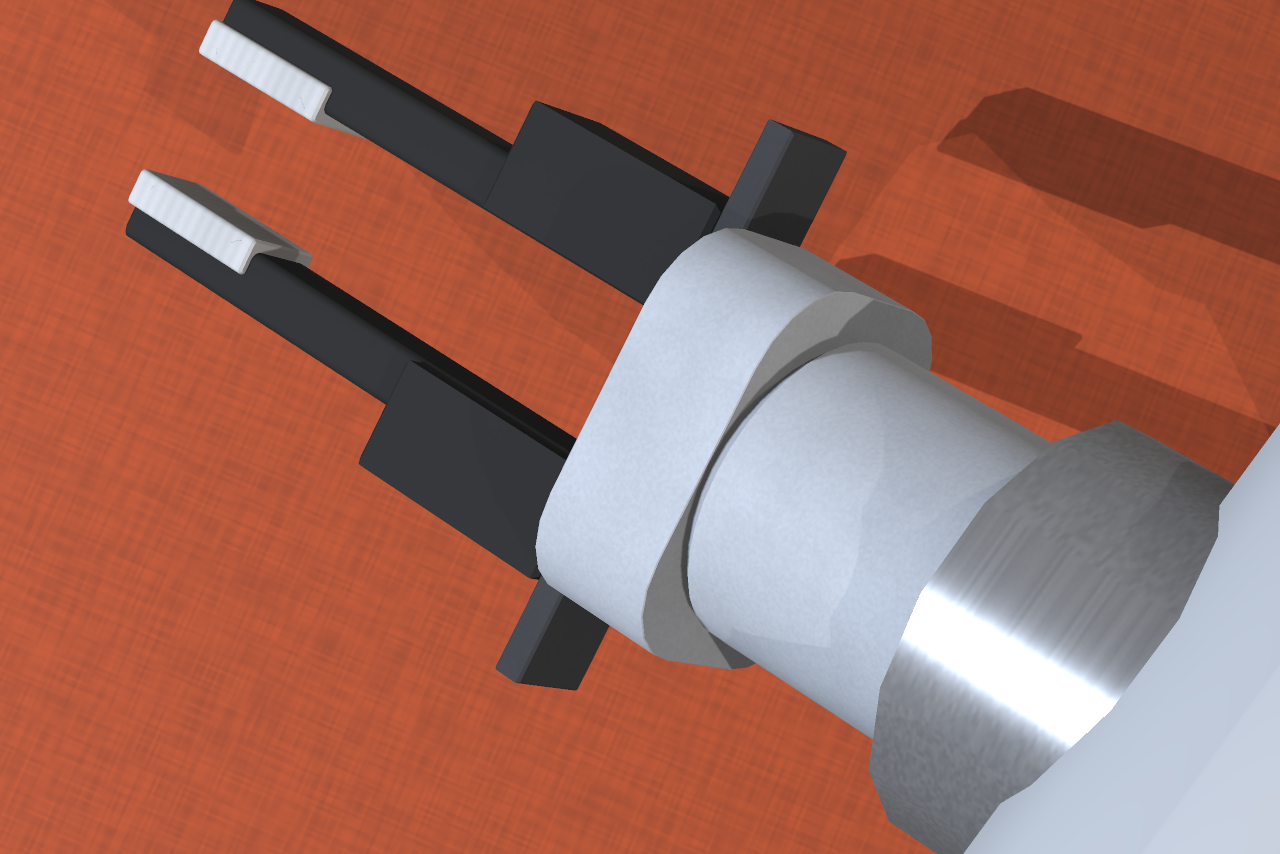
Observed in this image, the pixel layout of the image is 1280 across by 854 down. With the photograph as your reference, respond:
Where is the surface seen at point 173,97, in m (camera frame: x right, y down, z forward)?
(-0.105, -0.074, 0.893)

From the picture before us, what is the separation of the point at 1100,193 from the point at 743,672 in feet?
0.444

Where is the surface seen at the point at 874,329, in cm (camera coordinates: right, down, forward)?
(4.0, -1.7, 67.1)

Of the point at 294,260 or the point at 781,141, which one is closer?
the point at 781,141

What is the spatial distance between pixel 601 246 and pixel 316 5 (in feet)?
0.746

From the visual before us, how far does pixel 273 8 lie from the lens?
750 millimetres

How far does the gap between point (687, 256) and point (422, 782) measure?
24.1cm

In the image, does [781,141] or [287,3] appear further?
[287,3]

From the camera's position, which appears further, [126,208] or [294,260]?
[126,208]

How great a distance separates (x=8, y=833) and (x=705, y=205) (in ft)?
0.896

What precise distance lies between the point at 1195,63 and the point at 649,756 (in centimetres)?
20.0

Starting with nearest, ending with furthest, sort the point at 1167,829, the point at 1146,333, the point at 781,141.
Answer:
1. the point at 1167,829
2. the point at 781,141
3. the point at 1146,333

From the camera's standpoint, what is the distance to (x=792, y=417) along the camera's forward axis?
0.646 meters

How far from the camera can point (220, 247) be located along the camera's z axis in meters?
0.737

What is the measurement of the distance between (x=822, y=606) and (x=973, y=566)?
0.110 ft

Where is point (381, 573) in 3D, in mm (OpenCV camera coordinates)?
(-57, 33, 877)

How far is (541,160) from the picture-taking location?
2.290 ft

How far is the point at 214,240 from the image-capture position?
73.8 cm

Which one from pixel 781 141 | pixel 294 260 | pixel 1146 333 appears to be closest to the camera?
pixel 781 141

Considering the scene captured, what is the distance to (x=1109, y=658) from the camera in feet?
1.961

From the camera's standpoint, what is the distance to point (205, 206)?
74.1cm

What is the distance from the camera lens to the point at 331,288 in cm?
73.5

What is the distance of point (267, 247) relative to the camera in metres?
0.736
